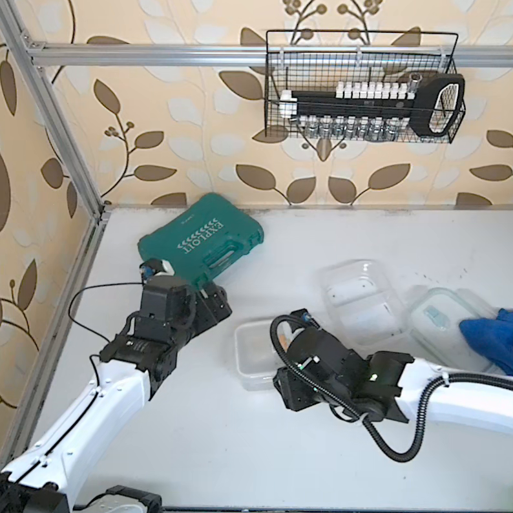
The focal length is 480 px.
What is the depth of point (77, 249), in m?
1.207
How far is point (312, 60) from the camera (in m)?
0.937
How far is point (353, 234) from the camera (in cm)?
119.2
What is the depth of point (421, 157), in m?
1.151
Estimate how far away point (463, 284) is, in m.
1.087
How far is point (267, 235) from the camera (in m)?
1.170
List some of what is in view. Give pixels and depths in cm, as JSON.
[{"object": "back black wire basket", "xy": [369, 86], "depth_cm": 82.7}, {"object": "black socket set holder", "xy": [356, 108], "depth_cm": 86.4}]
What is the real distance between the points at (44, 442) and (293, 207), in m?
0.893
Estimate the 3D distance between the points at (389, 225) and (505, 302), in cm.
33.1
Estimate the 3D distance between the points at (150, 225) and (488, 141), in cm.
84.2
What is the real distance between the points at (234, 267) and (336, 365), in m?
0.535
